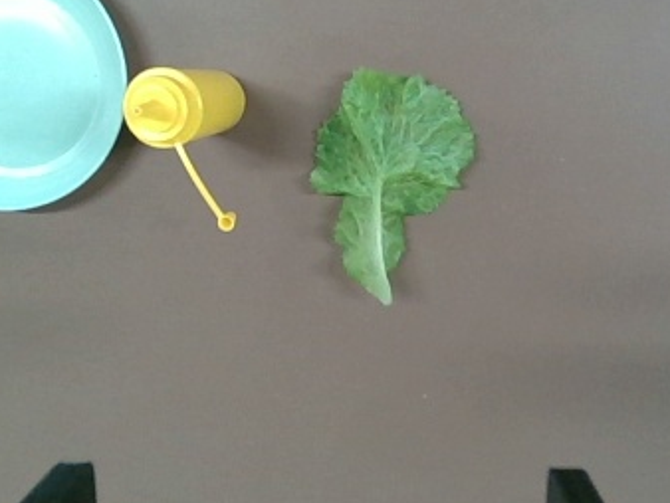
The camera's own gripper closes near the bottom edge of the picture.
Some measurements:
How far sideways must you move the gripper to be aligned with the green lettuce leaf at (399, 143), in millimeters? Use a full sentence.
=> Lining my fingers up with the green lettuce leaf at (399, 143) takes a sideways move of 29 millimeters right.
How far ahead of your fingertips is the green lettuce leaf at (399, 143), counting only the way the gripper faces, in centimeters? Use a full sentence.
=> The along-axis distance from the fingertips to the green lettuce leaf at (399, 143) works out to 42 centimeters.
